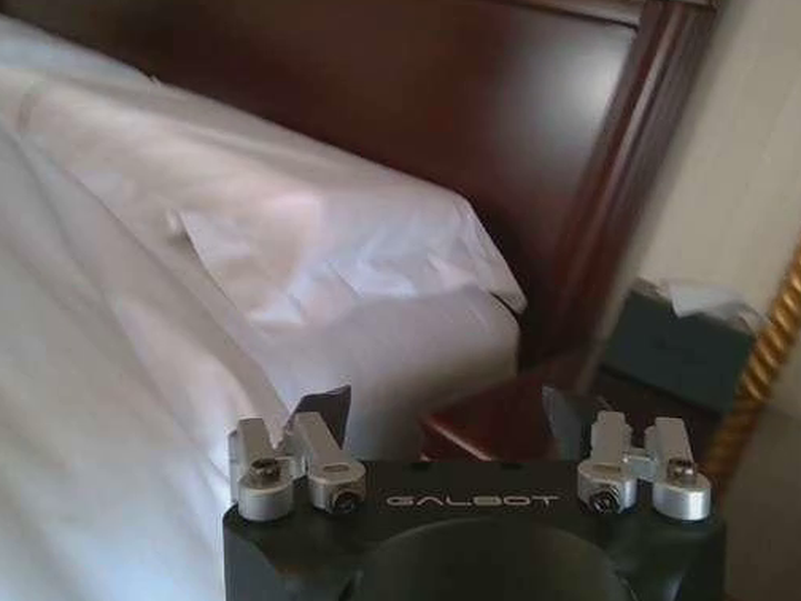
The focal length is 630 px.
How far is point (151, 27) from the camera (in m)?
1.36
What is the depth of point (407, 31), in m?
1.01
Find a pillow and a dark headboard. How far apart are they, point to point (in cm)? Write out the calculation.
Pillow: pixel (305, 231), depth ≈ 58.5 cm
Dark headboard: pixel (496, 37), depth ≈ 93.6 cm
Offset in the image plane ≈ 38.2 cm
Depth offset = 93.6 - 58.5 = 35.1 cm
Total distance = √(offset in the image plane² + depth offset²) = √(38.2² + 35.1²) = 51.9 cm
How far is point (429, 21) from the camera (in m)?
0.99
